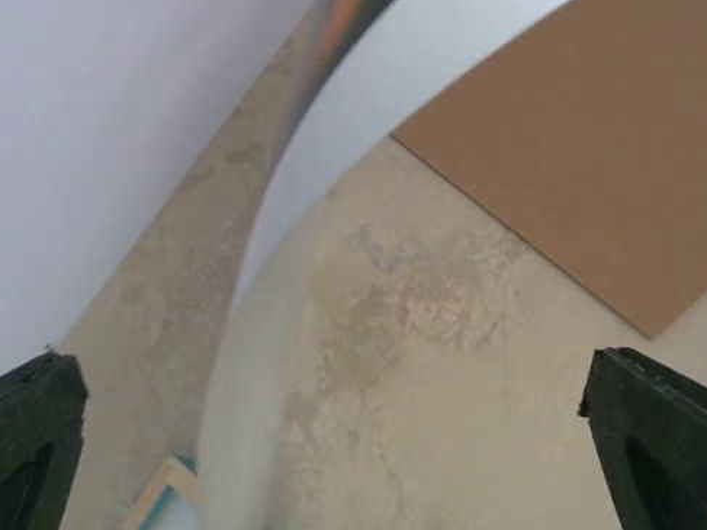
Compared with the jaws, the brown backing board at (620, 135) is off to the right.
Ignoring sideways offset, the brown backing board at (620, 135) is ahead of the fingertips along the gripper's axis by 33.0 centimeters.
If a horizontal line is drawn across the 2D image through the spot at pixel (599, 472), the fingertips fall above it.
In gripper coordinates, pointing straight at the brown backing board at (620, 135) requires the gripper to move down.
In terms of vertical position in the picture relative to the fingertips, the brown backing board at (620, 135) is further up.
